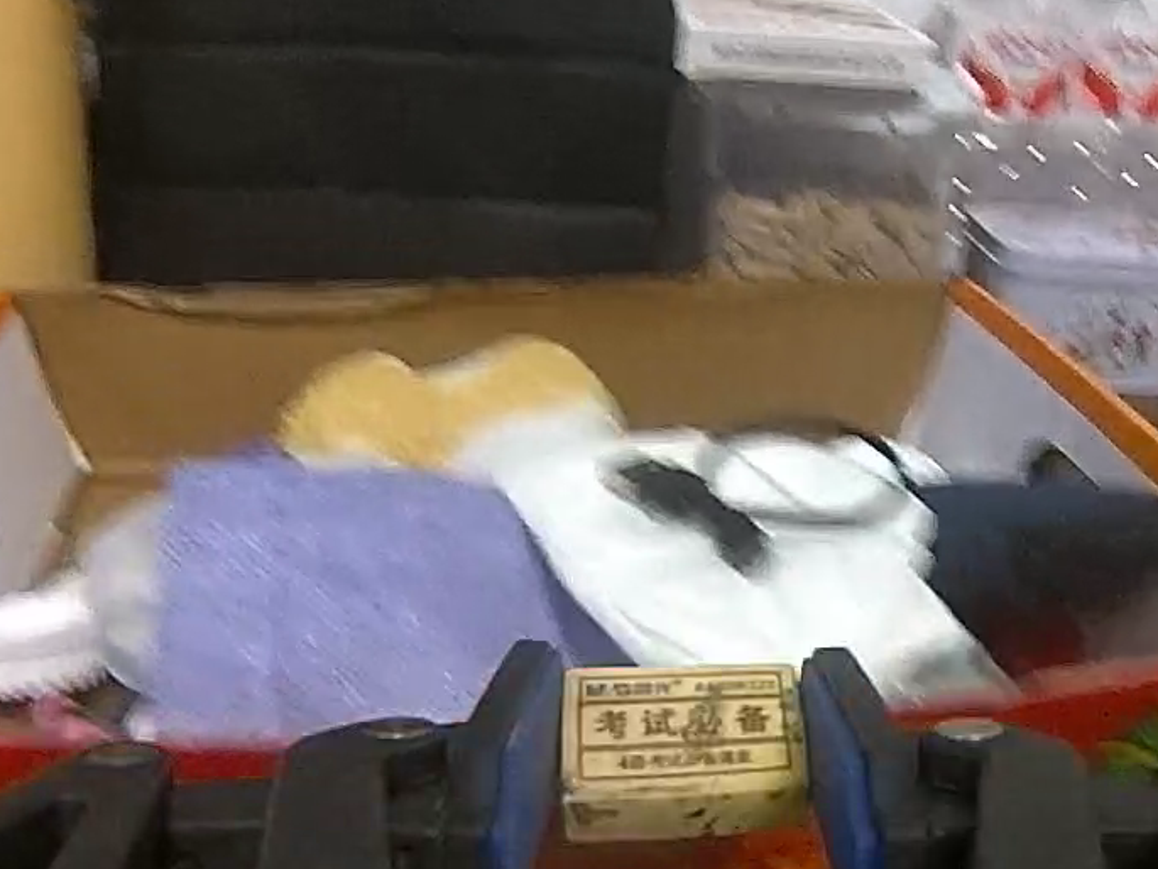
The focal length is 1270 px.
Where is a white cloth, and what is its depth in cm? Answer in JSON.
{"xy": [748, 589], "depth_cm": 24.7}
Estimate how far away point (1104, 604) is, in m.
0.27
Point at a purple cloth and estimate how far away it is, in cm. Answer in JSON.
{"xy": [342, 589], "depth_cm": 24.7}
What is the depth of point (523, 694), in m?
0.12
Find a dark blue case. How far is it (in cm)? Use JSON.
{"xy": [1069, 546], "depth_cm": 25.8}
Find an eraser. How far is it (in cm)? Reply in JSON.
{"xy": [683, 749], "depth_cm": 13.2}
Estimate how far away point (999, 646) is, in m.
0.26
